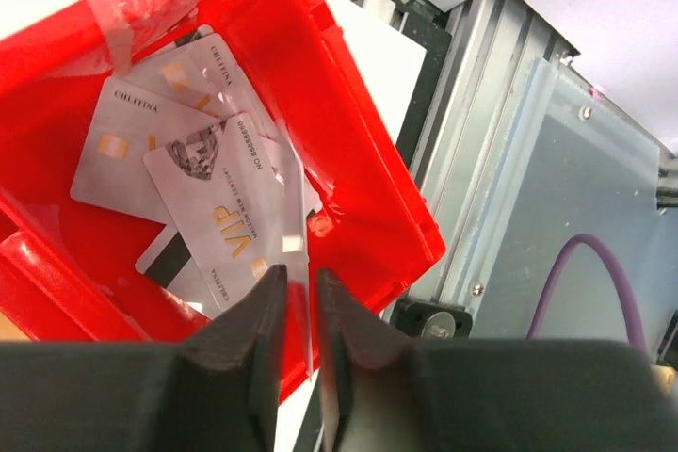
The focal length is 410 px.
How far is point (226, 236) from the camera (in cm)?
20.1
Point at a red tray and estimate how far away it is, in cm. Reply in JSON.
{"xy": [43, 250], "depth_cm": 10.8}
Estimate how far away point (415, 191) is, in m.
0.161
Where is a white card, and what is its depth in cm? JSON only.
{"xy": [140, 120], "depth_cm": 17.6}
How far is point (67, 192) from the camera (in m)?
0.168
